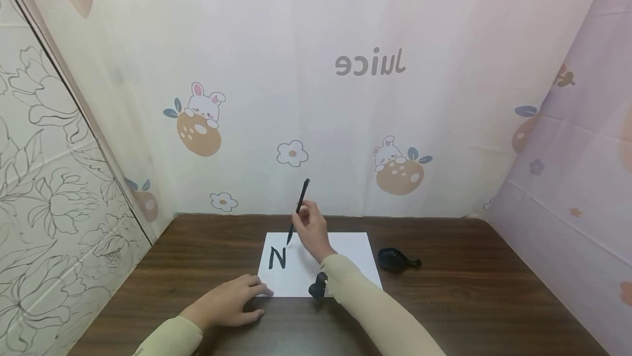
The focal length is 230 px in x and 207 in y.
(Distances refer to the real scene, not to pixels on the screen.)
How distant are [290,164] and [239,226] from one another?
27.6 cm

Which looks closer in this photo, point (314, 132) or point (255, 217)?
point (314, 132)

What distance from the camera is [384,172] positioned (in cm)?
68.6

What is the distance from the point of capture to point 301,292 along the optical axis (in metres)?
0.54

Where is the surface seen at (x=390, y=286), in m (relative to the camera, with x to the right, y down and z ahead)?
(0.173, 0.278, 0.547)

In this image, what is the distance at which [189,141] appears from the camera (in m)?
0.62

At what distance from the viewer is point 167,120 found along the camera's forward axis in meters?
0.60

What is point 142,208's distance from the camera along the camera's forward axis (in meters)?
0.60

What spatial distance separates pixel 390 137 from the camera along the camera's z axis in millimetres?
625

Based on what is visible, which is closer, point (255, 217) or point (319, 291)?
point (319, 291)

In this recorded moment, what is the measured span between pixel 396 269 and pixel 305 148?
0.41m

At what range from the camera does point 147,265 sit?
0.59 metres

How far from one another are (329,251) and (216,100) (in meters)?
0.46

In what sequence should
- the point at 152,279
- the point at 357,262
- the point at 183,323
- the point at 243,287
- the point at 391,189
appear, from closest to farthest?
the point at 183,323
the point at 243,287
the point at 152,279
the point at 391,189
the point at 357,262

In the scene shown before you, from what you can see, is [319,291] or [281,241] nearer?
[319,291]

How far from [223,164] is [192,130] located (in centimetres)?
12.2

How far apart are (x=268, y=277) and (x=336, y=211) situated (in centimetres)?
28.8

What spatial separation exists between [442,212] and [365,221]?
9.90 inches

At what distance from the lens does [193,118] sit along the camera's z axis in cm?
57.3

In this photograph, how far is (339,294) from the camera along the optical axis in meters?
0.43

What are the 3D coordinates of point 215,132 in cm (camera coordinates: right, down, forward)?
(-25.5, -12.7, 58.7)

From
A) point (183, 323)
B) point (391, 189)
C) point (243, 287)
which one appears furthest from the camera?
point (391, 189)

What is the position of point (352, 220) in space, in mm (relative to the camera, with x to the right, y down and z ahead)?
(116, 152, 755)
